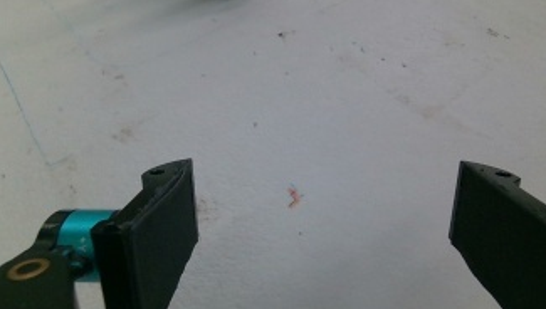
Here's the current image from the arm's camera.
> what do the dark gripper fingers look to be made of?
They look like black plastic.
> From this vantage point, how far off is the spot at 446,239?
The spot at 446,239 sits about 158 millimetres away.
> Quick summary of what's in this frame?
Two dark gripper jaws are held open over a scuffed, pale surface with a few small specks and a reddish mark on it.
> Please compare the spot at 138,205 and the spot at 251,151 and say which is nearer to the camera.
The spot at 138,205 is closer to the camera.
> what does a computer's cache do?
It keeps frequently used data close at hand so it can be fetched faster.
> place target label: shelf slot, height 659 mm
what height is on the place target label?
The label gives a height of 659 mm.
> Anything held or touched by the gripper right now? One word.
Nothing
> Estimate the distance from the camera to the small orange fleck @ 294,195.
Somewhere near 180 millimetres.
